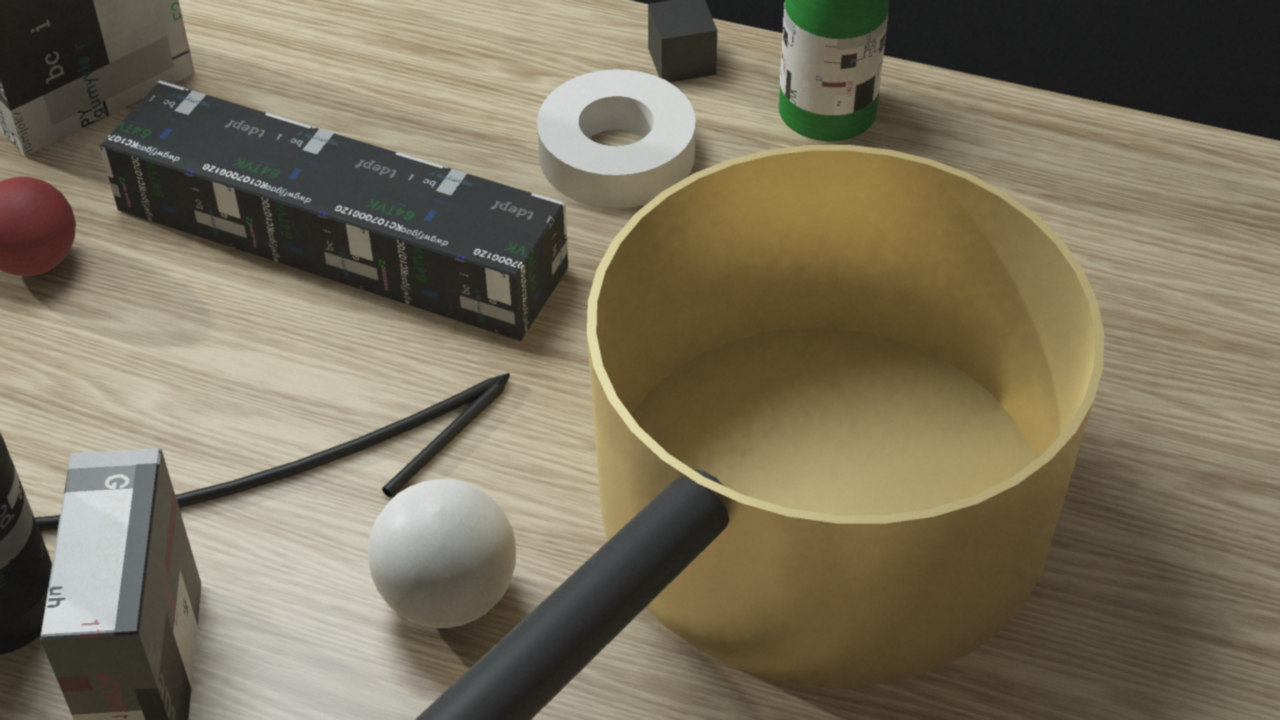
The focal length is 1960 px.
**Question:** quick q: point (x=847, y=212) under 0.38 m from the cam?
**Answer:** no

**Question:** How far from the camera would you say the ball at (x=442, y=553) is?
**Answer:** around 0.645 m

**Question:** Am I right that the pot at (x=818, y=401) is closer to the camera than the box at (x=122, y=591), or not?
**Answer:** no

**Question:** Straight-line distance, the ball at (x=442, y=553) to the pot at (x=818, y=401)?
**Answer:** around 0.171 m

**Question:** Can you tell how far point (x=663, y=61) is from the camera?
**Answer:** around 0.863 m

